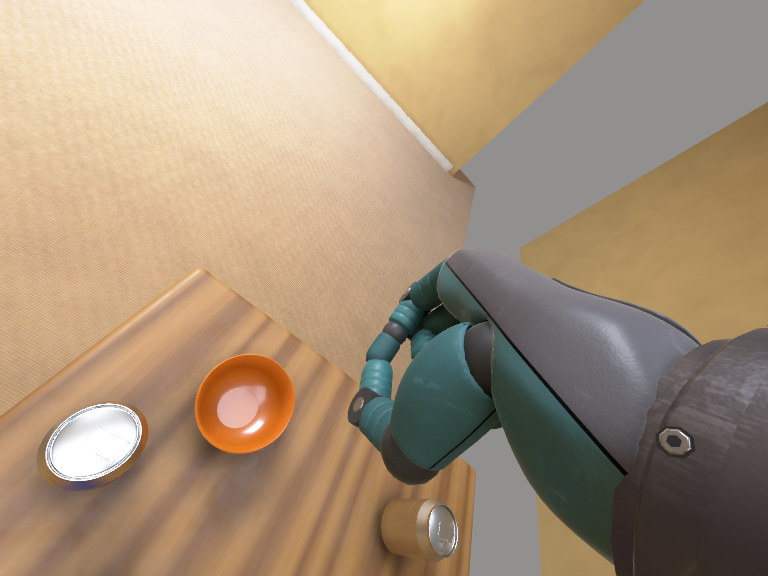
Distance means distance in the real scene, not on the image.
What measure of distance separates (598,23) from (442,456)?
3.88 m

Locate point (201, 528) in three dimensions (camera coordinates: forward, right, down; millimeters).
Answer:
(292, -180, 238)

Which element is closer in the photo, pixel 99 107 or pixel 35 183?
pixel 35 183

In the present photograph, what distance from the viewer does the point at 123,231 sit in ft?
3.74

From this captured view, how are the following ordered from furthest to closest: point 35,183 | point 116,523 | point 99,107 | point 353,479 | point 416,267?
1. point 416,267
2. point 99,107
3. point 35,183
4. point 353,479
5. point 116,523

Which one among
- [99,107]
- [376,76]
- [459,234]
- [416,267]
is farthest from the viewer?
[376,76]

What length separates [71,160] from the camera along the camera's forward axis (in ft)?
3.74

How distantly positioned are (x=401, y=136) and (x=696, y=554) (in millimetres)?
3715

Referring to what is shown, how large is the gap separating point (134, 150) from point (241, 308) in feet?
4.68

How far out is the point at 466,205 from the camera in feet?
11.83

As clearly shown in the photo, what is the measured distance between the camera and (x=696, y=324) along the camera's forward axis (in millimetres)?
1898

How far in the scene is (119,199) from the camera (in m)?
1.18

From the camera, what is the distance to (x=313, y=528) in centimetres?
35.1

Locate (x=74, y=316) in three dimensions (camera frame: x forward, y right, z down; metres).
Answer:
(0.941, -0.986, 0.091)

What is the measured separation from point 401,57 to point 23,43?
114.80 inches

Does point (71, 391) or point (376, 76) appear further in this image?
point (376, 76)

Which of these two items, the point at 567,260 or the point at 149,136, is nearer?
the point at 149,136

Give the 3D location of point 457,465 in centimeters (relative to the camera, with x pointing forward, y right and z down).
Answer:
(53.3, 13.2, 32.0)

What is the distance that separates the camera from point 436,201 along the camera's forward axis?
10.182ft

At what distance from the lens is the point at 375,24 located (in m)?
3.02

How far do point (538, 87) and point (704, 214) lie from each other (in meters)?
1.84

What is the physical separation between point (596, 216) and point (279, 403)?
13.245ft

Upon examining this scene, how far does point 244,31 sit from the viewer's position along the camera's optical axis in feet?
7.55
